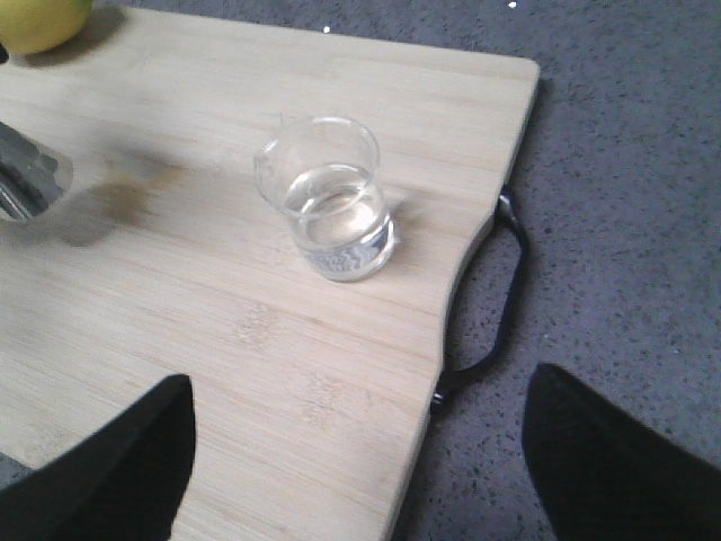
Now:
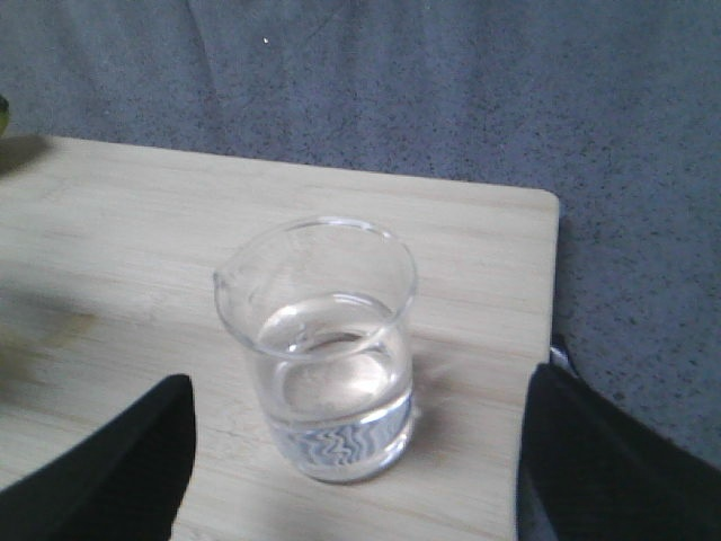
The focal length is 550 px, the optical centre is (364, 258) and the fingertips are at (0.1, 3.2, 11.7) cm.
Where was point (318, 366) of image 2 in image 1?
[324, 218]
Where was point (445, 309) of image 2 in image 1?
[427, 167]
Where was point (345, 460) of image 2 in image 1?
[346, 269]
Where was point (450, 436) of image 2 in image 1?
[415, 256]
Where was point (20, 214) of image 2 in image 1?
[116, 83]
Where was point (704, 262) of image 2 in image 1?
[655, 123]
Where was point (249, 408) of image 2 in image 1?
[288, 234]
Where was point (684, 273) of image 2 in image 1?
[633, 133]
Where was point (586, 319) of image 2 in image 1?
[541, 172]
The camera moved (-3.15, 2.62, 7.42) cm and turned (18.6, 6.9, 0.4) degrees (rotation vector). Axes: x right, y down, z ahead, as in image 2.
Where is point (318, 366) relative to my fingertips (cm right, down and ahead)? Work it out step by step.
Same point in image 1: (324, 218)
Lens distortion: small
With the camera's turn undone = (324, 218) rotated by (-18.6, -6.9, -0.4) degrees = (254, 401)
Shift in x = 254 - 318 = -64 px
Pixels from centre = 254 - 364 = -110 px
Depth = (focal length · move right - pixels from centre · move ahead) / shift = (550 · (-3.15) - (-110) · 7.42) / (-64) = (-1732.5 - (-816.2)) / (-64) = -916.3 / (-64) = 14.3 cm
Right of the camera = (x - centre x) · depth / focal length = (318 - 364) · 14.3 / 550 = -1.2 cm
Down from the camera = (y - centre y) · depth / focal length = (366 - 258) · 14.3 / 550 = 2.8 cm
From the fingertips = (right, down, depth) - fingertips = (-1.2, 2.8, 14.3) - (0.1, 3.2, 11.7) = (-1.3, -0.4, 2.6) cm
Between the fingers? no
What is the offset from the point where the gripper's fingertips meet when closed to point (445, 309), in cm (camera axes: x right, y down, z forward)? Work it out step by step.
Same point in image 1: (427, 167)
Lens distortion: small
With the camera's turn undone = (427, 167) rotated by (-18.6, -6.9, -0.4) degrees = (360, 347)
Shift in x = 360 - 445 = -85 px
Pixels from centre = 360 - 364 = -4 px
Depth = (focal length · move right - pixels from centre · move ahead) / shift = (550 · (-3.15) - (-4) · 7.42) / (-85) = (-1732.5 - (-29.68)) / (-85) = -1702.82 / (-85) = 20.0 cm
Right of the camera = (x - centre x) · depth / focal length = (445 - 364) · 20.0 / 550 = 2.9 cm
Down from the camera = (y - centre y) · depth / focal length = (309 - 258) · 20.0 / 550 = 1.9 cm
From the fingertips = (right, down, depth) - fingertips = (2.9, 1.9, 20.0) - (0.1, 3.2, 11.7) = (2.8, -1.3, 8.3) cm
Between the fingers? no
